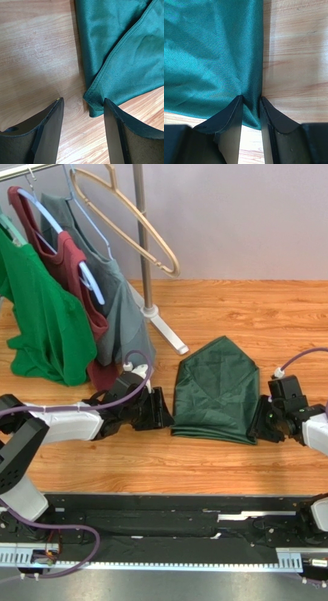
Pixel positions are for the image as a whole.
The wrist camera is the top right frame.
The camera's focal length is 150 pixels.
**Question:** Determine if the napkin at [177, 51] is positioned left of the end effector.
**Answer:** Yes.

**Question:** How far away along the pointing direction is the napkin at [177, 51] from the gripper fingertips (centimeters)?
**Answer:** 4.1 centimeters.

